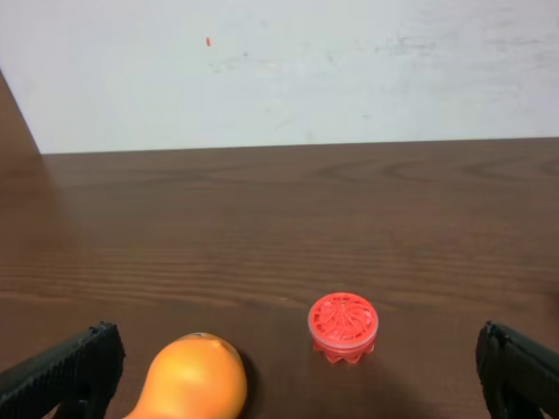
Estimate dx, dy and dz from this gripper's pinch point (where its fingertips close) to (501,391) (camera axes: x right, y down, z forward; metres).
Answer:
(0.046, 0.006, -0.015)

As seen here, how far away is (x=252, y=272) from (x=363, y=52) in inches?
13.60

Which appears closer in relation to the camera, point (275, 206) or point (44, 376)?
point (44, 376)

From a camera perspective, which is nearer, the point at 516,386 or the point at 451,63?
the point at 516,386

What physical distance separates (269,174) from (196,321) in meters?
0.270

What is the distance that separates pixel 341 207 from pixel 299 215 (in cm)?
5.1

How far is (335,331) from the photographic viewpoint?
10.59 inches

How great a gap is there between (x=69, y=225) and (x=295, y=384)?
1.184 feet

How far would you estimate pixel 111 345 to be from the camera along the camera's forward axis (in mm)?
95

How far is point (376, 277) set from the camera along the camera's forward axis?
343mm

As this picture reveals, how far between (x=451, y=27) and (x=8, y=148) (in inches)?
27.53

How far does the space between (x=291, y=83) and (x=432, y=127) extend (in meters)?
0.221

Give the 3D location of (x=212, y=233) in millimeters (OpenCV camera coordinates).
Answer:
(-75, 27, 431)

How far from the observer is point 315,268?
363mm

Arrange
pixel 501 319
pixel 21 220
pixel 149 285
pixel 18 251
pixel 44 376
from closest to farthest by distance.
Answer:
pixel 44 376, pixel 501 319, pixel 149 285, pixel 18 251, pixel 21 220

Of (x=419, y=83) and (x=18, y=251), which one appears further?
(x=419, y=83)

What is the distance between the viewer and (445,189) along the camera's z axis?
459mm

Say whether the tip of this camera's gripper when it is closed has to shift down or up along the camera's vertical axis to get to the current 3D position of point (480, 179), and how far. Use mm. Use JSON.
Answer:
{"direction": "up", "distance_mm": 72}

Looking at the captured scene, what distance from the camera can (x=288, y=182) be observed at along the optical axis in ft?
1.691

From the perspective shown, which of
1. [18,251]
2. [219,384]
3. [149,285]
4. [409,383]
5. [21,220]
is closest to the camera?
[219,384]

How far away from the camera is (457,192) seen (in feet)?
1.474

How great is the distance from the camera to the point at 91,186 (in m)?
0.562

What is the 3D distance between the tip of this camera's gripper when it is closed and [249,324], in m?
0.229

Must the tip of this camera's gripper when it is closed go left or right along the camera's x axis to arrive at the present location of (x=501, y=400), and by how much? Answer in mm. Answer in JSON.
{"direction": "right", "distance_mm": 46}

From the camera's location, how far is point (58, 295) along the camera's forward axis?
14.52 inches

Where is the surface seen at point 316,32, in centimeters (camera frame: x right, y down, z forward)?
(5.0, -24.1, 51.0)

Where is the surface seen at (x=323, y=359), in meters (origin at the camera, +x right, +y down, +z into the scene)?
(0.032, 0.110, 0.277)
